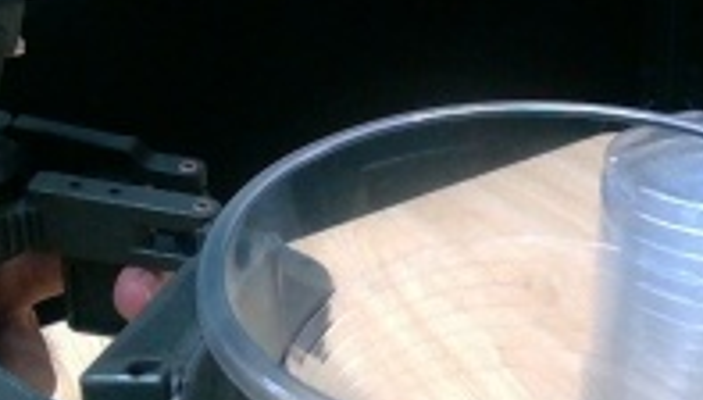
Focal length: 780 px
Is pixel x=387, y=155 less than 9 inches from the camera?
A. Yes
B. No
A
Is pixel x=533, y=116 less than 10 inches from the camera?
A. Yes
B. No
A
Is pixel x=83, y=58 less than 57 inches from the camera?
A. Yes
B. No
A
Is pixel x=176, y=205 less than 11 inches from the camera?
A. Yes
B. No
A
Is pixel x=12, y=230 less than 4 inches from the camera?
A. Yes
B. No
B
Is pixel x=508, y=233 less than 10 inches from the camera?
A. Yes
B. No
A
